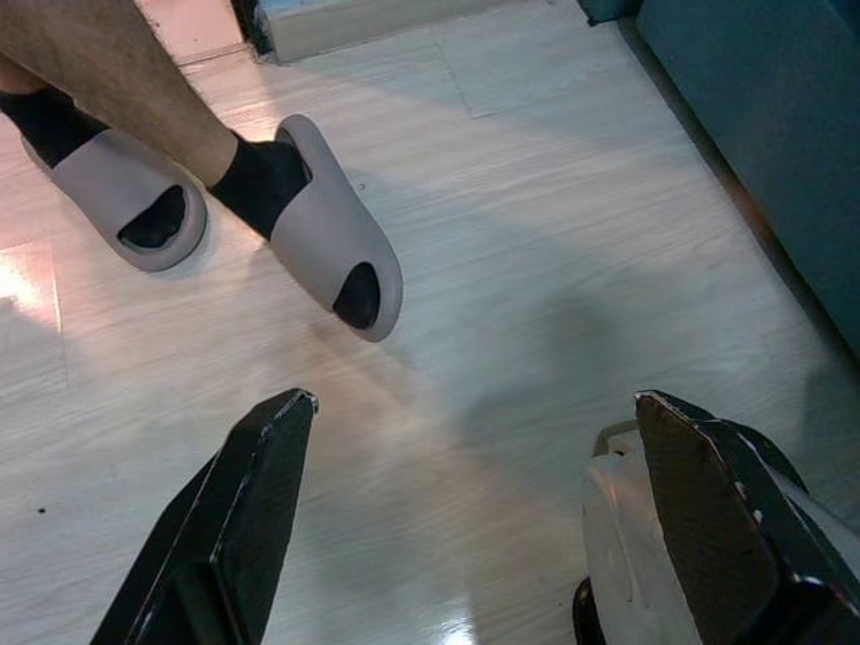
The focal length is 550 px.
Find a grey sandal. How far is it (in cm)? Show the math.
Location: (327, 234)
Opposite edges: (282, 261), (365, 209)
Size in the image = √((365 - 282)² + (261 - 209)²) = 98 px
Real size ≈ 9.6 cm
Depth = focal length · real size / size in the image = 550 · 9.6 / 98 = 53.9 cm
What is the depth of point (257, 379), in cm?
56.4
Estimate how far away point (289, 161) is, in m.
0.549
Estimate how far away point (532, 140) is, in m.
0.681
